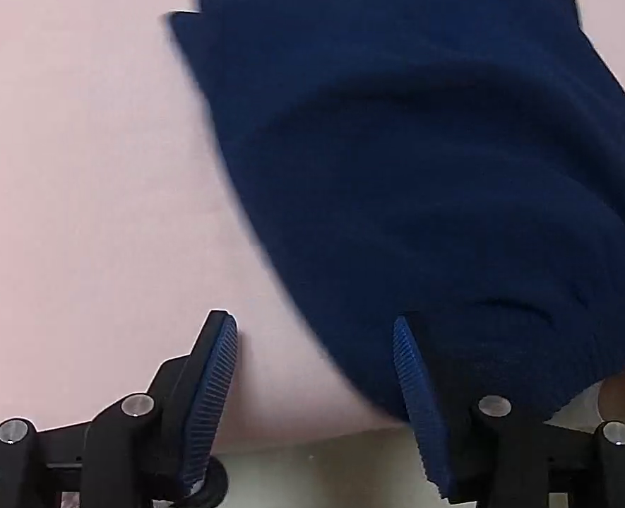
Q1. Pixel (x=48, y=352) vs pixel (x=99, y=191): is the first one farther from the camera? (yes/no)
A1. no

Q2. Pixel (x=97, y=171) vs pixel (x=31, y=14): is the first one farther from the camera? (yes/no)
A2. no

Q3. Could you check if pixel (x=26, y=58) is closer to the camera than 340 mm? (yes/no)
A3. yes

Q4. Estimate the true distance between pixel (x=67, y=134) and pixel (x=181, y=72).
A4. 71 mm

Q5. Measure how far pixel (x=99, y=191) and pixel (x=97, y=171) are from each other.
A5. 11 mm

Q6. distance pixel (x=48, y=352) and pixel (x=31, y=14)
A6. 230 mm

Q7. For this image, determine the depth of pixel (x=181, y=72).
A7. 218 mm

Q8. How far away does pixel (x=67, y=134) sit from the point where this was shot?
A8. 198 mm

